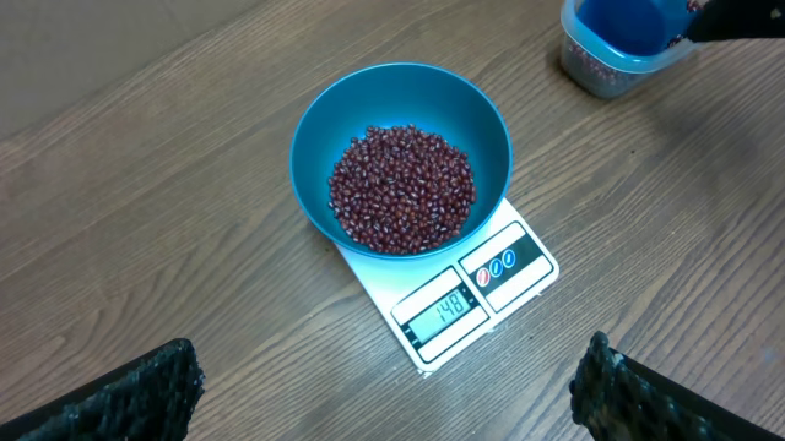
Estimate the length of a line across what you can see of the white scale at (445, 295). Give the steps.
Physical size ≈ 15.2 cm
Edge pixels: (380, 312), (520, 217)
Size in pixels = √((520 - 380)² + (312 - 217)²) = 169 px
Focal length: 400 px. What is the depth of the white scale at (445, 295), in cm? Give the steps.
Depth = focal length × physical size / size in pixels = 400 × 15.2 / 169 = 36.0 cm
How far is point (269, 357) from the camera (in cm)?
35.0
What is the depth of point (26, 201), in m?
0.42
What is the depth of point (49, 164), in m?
0.44
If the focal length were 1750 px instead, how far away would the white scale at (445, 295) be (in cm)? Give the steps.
Depth = focal length × physical size / size in pixels = 1750 × 15.2 / 169 = 157.4 cm
